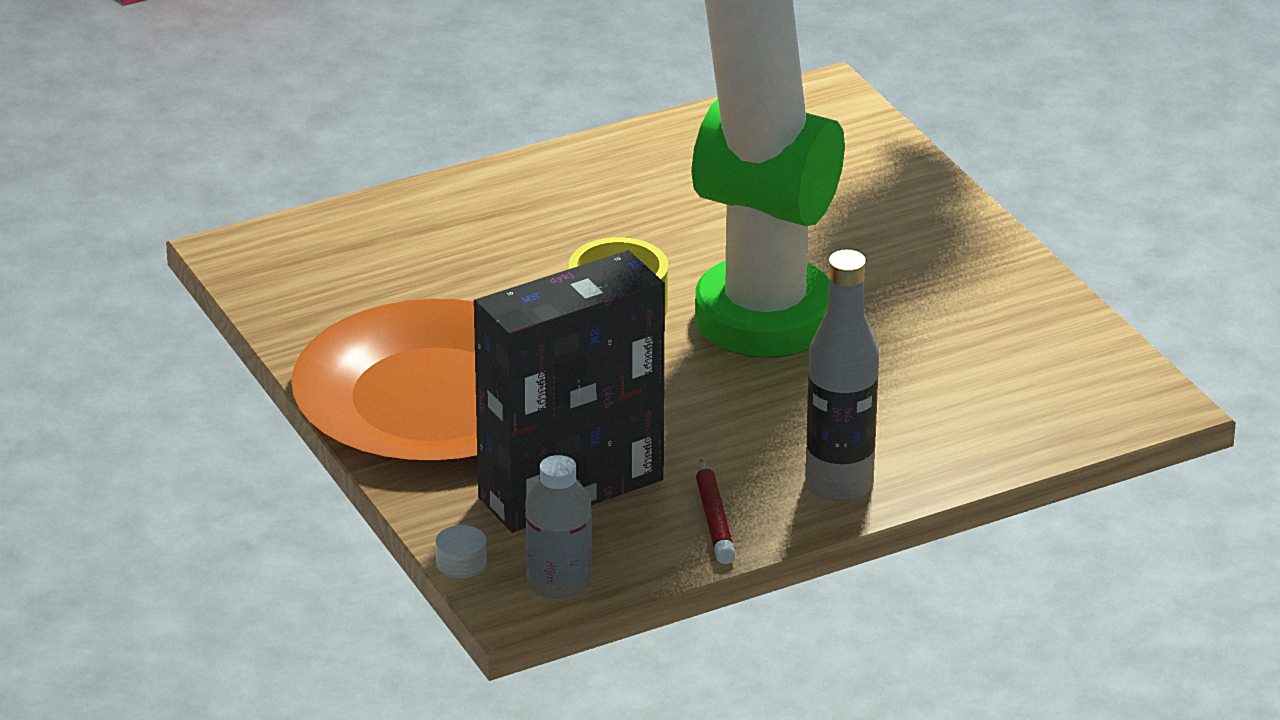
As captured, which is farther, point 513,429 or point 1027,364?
point 1027,364

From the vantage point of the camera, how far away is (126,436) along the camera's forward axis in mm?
5263

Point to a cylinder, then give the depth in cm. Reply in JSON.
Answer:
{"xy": [461, 551], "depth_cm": 365.2}

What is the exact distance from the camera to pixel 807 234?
3919 millimetres

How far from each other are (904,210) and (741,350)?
0.975 ft

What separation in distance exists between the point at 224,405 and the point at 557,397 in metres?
1.72

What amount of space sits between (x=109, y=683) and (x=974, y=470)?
1.42m

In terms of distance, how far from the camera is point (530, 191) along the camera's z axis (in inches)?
164.04

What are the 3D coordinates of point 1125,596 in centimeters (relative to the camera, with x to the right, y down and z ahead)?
(56.2, 27.4, 500.6)

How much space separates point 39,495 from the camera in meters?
5.16

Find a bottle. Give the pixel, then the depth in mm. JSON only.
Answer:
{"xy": [842, 389], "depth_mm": 3686}

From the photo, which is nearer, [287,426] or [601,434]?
[601,434]

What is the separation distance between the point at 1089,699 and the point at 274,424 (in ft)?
3.57

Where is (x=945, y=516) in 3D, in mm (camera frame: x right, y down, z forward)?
(265, 136, 3744)

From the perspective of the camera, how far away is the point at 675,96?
5.93m

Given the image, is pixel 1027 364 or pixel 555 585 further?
pixel 1027 364

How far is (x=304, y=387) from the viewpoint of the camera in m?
3.86

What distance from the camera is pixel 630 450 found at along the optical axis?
373.7 centimetres

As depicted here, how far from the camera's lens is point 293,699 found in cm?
484.6
